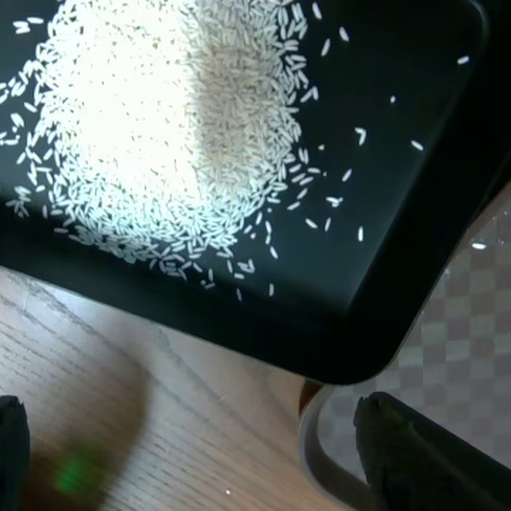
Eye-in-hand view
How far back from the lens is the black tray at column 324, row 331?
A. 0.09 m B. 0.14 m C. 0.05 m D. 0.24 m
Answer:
D
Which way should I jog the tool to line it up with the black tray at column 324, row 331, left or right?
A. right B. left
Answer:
A
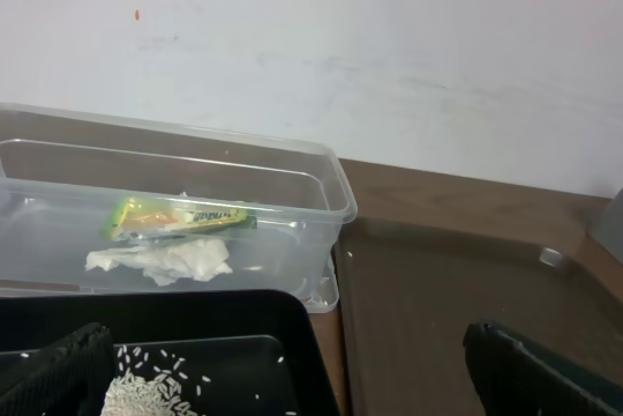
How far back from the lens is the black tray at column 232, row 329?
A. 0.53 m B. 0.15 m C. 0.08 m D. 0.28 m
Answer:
D
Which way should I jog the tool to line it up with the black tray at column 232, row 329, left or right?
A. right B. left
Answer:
B
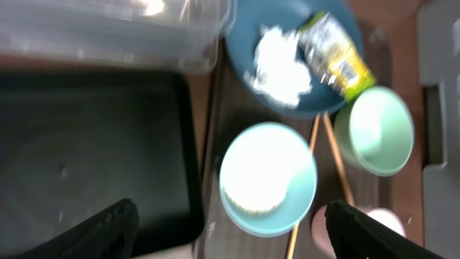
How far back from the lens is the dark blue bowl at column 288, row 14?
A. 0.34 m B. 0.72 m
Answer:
A
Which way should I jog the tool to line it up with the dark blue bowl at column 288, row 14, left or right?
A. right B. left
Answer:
A
